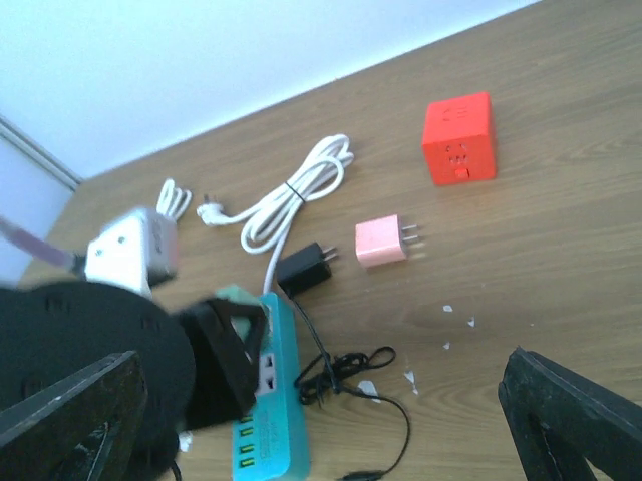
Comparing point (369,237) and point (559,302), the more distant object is point (369,237).
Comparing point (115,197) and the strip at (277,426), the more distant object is point (115,197).
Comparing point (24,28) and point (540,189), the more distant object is point (24,28).
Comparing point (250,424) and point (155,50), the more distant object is point (155,50).
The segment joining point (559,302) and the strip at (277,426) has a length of 22.8 centimetres.
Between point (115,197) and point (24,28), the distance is 29.5 centimetres.
